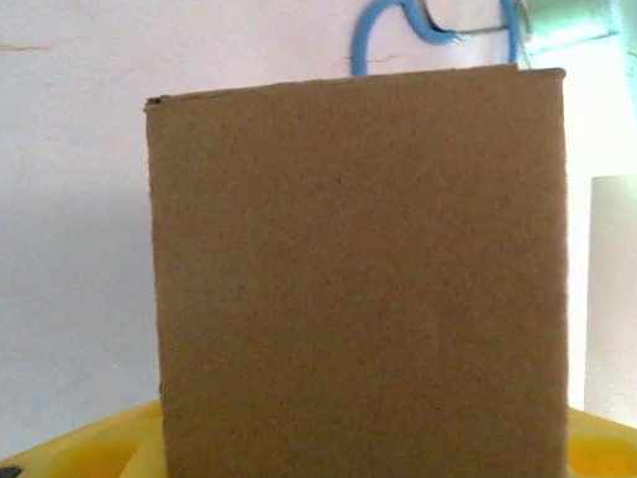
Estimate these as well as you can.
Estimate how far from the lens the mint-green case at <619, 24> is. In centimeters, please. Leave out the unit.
41.2
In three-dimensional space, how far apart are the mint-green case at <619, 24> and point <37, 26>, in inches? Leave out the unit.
17.7
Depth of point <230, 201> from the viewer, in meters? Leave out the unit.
0.057
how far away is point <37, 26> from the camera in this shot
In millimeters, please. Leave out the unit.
196
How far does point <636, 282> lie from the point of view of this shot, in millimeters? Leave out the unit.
632
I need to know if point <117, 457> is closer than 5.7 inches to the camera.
Yes
